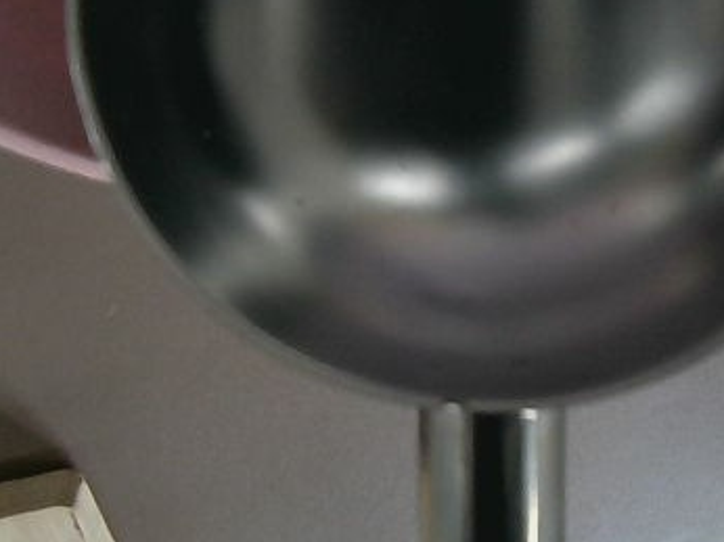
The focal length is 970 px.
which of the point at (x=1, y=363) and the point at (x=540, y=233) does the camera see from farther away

The point at (x=1, y=363).

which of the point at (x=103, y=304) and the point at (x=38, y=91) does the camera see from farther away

The point at (x=103, y=304).

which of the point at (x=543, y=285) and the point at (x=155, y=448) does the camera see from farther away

The point at (x=155, y=448).

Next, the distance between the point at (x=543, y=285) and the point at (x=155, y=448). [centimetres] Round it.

19 cm.

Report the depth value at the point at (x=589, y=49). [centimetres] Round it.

12 cm.

